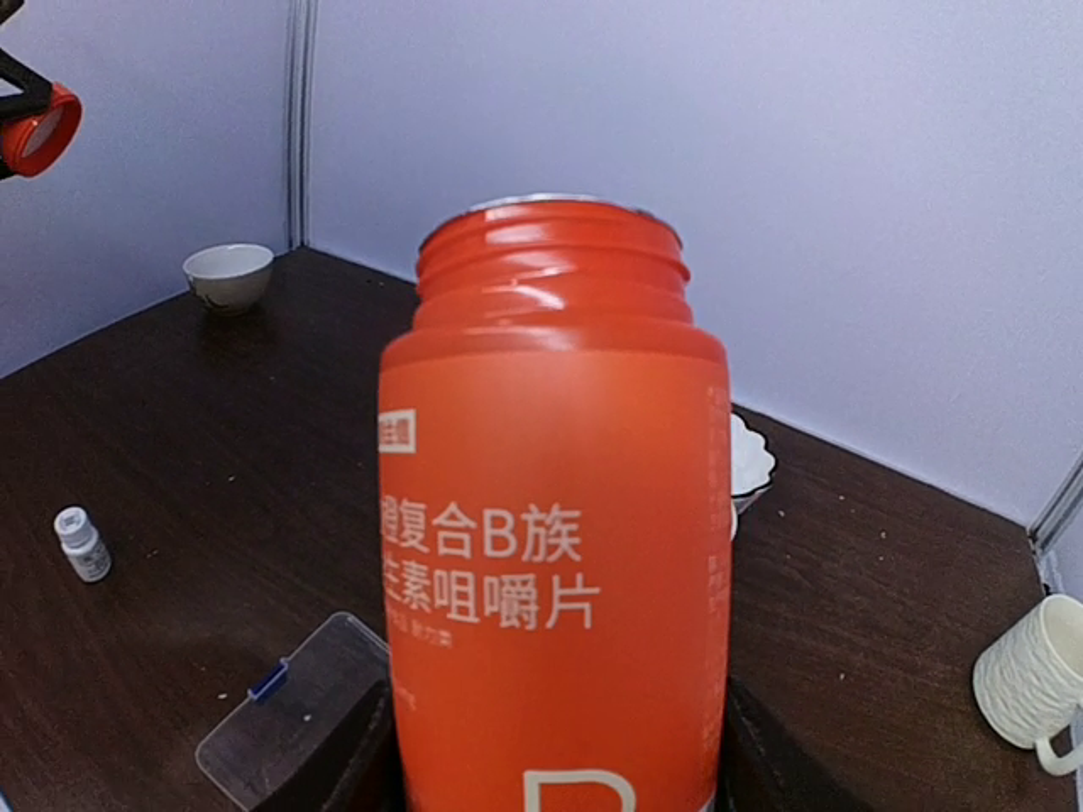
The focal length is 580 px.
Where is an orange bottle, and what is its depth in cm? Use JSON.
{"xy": [554, 393], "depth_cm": 6.1}
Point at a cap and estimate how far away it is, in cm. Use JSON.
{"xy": [73, 525], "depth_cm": 28.1}
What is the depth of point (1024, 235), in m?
0.437
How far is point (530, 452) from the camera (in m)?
0.061
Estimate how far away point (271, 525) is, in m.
0.387
